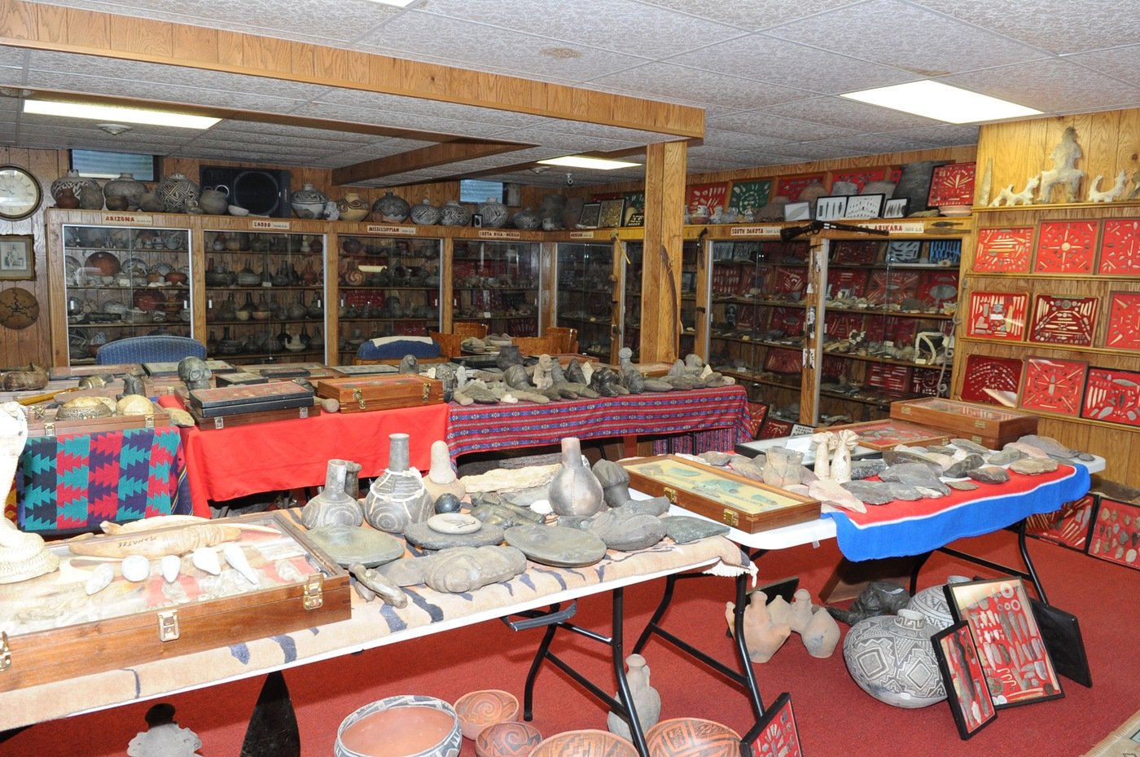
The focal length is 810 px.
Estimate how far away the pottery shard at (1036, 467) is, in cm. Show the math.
Edges: (1009, 465), (1058, 468)
True span ≈ 19.8 cm
Apparent span = √((1058 − 1009)² + (468 − 465)²) = 49 px
Depth = focal length × true span ÷ apparent span = 810 × 19.8 ÷ 49 = 327.3 cm
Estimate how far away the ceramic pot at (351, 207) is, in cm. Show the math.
Edges: (337, 207), (369, 207)
True span ≈ 32.8 cm
Apparent span = 369 − 337 = 32 px
Depth = focal length × true span ÷ apparent span = 810 × 32.8 ÷ 32 = 830.2 cm
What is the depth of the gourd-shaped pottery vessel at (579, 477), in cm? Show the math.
Edges: (575, 437), (575, 516)
True span ≈ 24.4 cm
Apparent span = 516 − 437 = 79 px
Depth = focal length × true span ÷ apparent span = 810 × 24.4 ÷ 79 = 250.2 cm
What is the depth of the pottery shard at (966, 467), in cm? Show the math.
Edges: (945, 477), (979, 454)
True span ≈ 16.2 cm
Apparent span = √((979 − 945)² + (477 − 454)²) = 41 px
Depth = focal length × true span ÷ apparent span = 810 × 16.2 ÷ 41 = 320.0 cm
